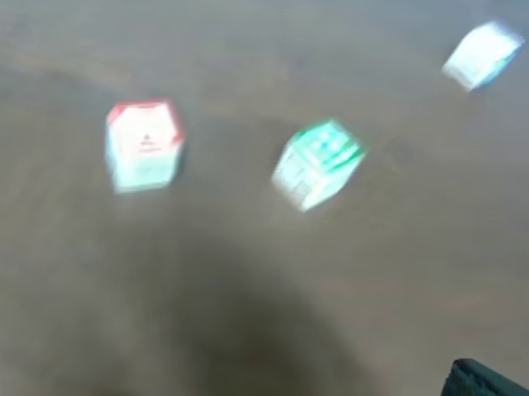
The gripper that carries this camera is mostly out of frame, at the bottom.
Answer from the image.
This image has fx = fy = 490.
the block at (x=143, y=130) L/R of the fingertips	Left
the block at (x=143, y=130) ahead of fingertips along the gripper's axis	16.2 centimetres
